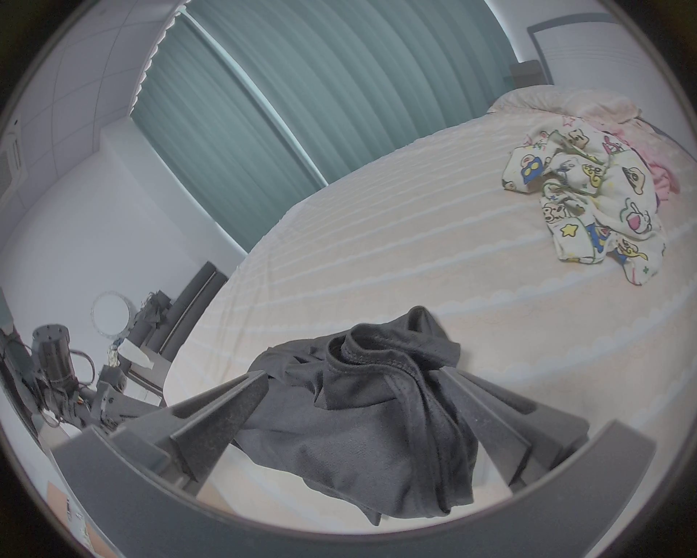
the spot at pixel (273,404) distance from viewpoint:
0.193 m
farther from lens, the spot at pixel (461,329) or the spot at pixel (327,135):
the spot at pixel (327,135)
lens-to-spot at pixel (335,185) distance:
1.098 m
distance to the spot at pixel (189,204) minus distance to the spot at pixel (516,218):
1.618 m
measured depth of the spot at pixel (509,265):
0.178 m
